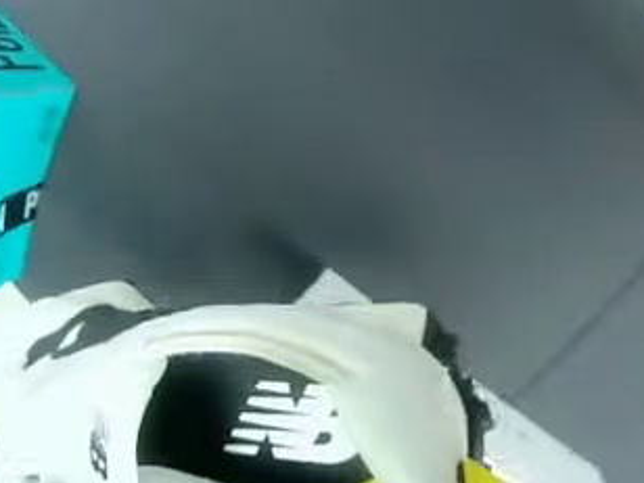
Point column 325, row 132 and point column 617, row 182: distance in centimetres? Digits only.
25.6

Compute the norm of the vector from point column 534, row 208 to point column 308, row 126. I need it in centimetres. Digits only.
20.6

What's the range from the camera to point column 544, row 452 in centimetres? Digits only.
34.0

